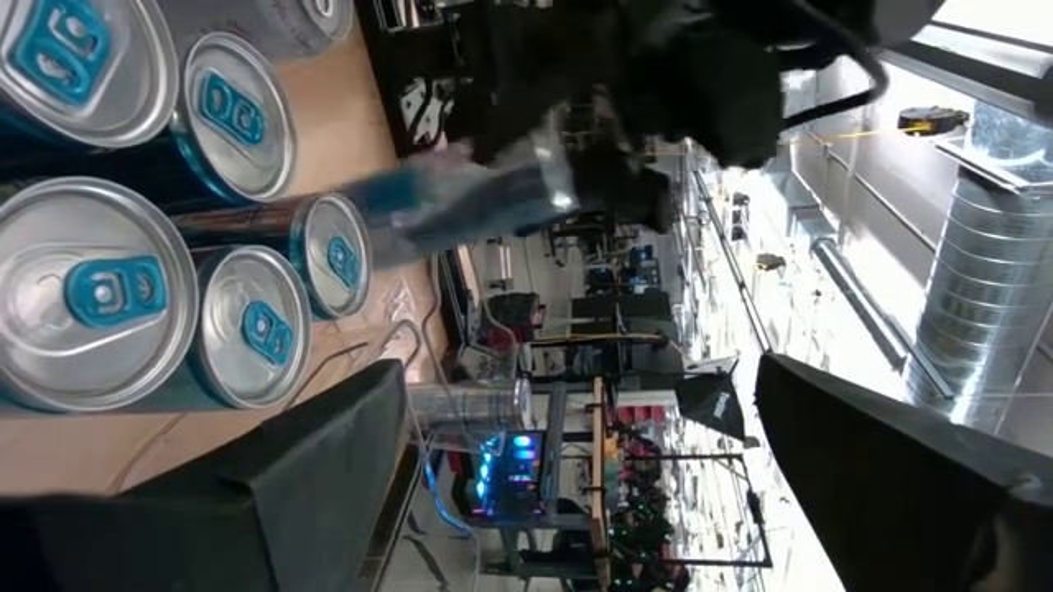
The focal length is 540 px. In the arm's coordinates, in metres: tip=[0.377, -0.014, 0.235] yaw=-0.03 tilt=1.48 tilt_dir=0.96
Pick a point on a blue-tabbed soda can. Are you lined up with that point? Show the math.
Blue-tabbed soda can: pixel (89, 64)
Where the gripper would land, going straight down: (125, 415)
Error right in the image ≈ -0.049 m
Error up in the image ≈ 0.064 m
Image right, in the arm's axes = (cos(yaw), sin(yaw)) = (cos(-0.03), sin(-0.03)) = (1.000, -0.030)
Image up, in the arm's axes = (-sin(yaw), cos(yaw)) = (0.030, 1.000)
Move = error right · image right + error up · image up = -0.049 · (1.000, -0.030) + 0.064 · (0.030, 1.000) = (-0.047, 0.065) m
Target = tip + move = (0.377, -0.014) + (-0.047, 0.065) = (0.330, 0.051) m
Distance to move = √((-0.047)² + 0.065²) = 0.080 m
Lined up (within 0.02 m)? 0.080 ≥ 0.02, so no
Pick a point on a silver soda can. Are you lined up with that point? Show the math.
Silver soda can: pixel (242, 370)
Where the gripper would land, going straight down: (125, 415)
Error right in the image ≈ 0.030 m
Error up in the image ≈ 0.027 m
Image right, in the arm's axes = (cos(yaw), sin(yaw)) = (cos(-0.03), sin(-0.03)) = (1.000, -0.030)
Image up, in the arm's axes = (-sin(yaw), cos(yaw)) = (0.030, 1.000)
Move = error right · image right + error up · image up = 0.030 · (1.000, -0.030) + 0.027 · (0.030, 1.000) = (0.031, 0.026) m
Target = tip + move = (0.377, -0.014) + (0.031, 0.026) = (0.408, 0.012) m
Distance to move = √(0.031² + 0.026²) = 0.040 m
Lined up (within 0.02 m)? 0.040 ≥ 0.02, so no
